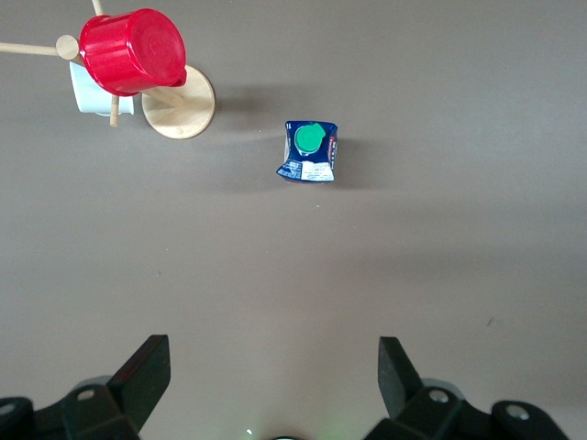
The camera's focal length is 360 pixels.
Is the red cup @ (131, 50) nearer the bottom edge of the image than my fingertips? No
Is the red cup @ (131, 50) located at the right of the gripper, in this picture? No
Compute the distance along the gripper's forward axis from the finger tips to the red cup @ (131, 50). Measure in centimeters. 16.3 cm
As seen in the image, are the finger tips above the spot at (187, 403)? Yes
